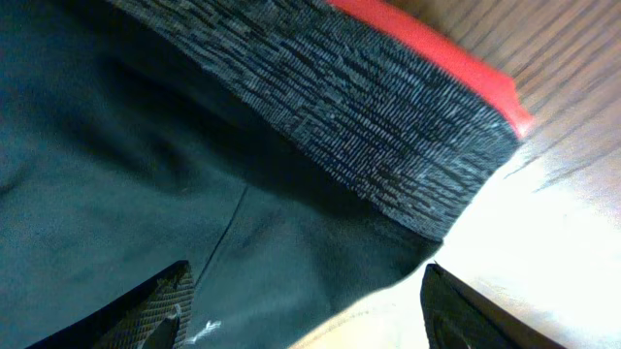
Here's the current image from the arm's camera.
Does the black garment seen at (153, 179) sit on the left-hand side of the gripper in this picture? Yep.
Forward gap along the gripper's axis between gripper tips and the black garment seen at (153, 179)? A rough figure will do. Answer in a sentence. Moving straight along its axis, the tool tip reaches the level of the black garment seen at (153, 179) after 4cm.
